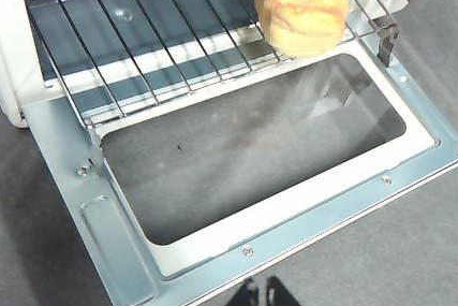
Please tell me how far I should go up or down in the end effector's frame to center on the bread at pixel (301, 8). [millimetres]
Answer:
up by 63
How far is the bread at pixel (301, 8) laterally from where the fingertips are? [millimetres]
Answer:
right by 23
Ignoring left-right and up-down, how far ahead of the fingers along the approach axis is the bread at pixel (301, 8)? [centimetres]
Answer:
20.1
